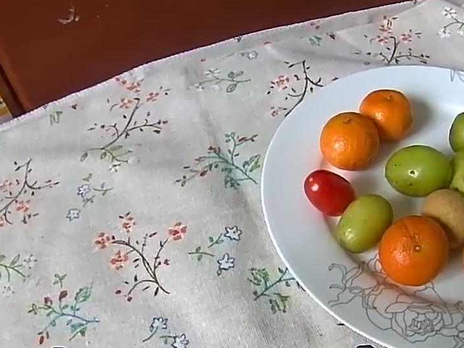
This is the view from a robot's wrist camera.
Query: What displacement of the cherry tomato at <329, 191>, in camera-frame left/right, up/down and forward/back, would make it coincide with the white plate at <451, 320>? [centimeters] Count right and up and forward as positive. Format: JSON
Result: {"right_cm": 5.2, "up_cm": -6.1, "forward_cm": -3.4}
Query: With the gripper camera view in mind, would the cherry tomato at <329, 191> be wider than 4 centimetres? Format: JSON
Result: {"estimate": false}
